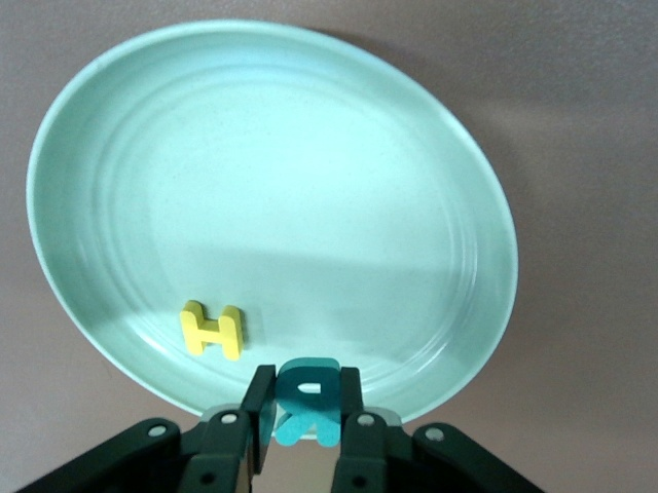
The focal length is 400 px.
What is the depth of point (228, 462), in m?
0.090
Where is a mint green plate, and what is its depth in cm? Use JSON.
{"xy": [154, 134], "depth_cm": 15.7}
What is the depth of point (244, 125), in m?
0.154
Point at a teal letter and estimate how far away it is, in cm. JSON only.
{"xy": [306, 401], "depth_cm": 14.7}
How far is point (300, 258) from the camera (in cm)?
18.5
